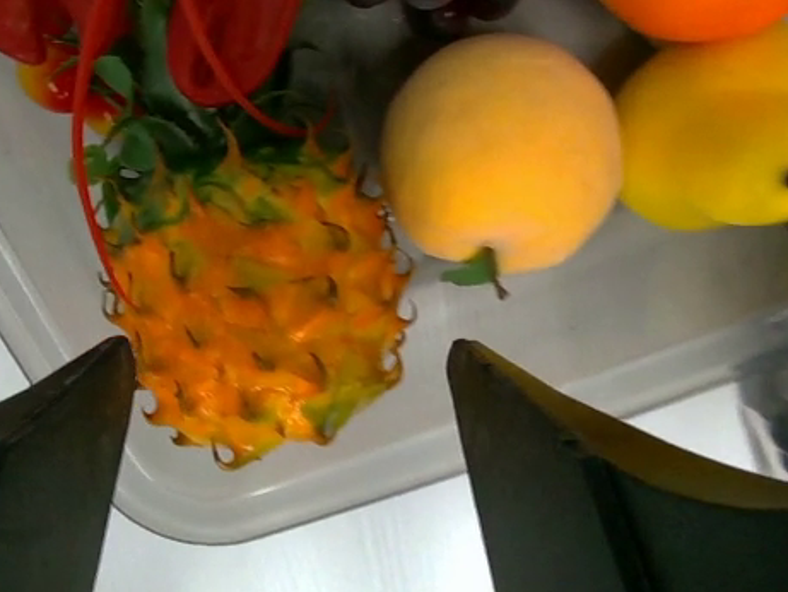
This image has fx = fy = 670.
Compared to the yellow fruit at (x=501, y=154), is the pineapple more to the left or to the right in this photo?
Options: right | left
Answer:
left
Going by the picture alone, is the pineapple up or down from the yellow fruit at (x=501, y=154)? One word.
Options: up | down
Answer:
down
